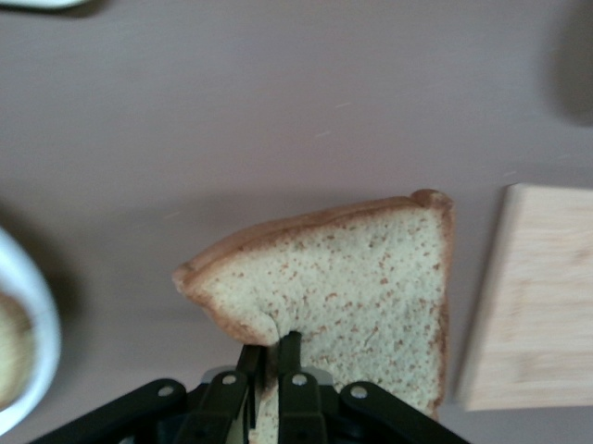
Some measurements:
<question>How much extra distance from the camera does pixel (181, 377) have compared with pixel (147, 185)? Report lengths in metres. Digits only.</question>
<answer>0.048</answer>
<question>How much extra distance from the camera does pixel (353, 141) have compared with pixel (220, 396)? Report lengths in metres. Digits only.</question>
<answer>0.180</answer>
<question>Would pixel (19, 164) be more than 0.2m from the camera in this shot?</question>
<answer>Yes.</answer>
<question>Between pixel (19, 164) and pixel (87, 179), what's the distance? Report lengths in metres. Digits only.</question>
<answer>0.045</answer>
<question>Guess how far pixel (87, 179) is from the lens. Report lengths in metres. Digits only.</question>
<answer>0.266</answer>
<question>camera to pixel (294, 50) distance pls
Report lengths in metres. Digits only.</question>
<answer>0.264</answer>
